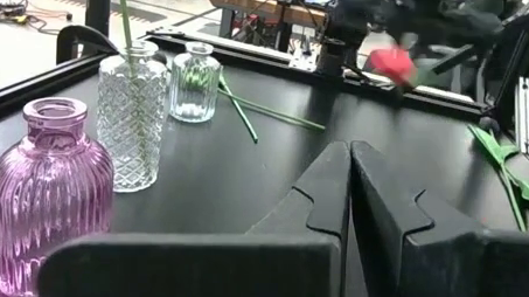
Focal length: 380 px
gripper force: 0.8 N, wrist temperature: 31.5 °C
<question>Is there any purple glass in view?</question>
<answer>Yes, there is a ribbed purple glass vase on the left.</answer>
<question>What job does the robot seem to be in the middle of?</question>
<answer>Arranging flowers in vases</answer>
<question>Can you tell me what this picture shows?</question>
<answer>A dark gripper reaches over a black tabletop with three glass vases on the left, some green stems lying about, and a blurry red shape near another dark mechanism in the background.</answer>
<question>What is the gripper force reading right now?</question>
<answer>0.8 N</answer>
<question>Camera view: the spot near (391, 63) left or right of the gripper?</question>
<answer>Right</answer>
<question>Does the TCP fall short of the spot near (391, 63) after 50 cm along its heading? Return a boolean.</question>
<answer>False</answer>
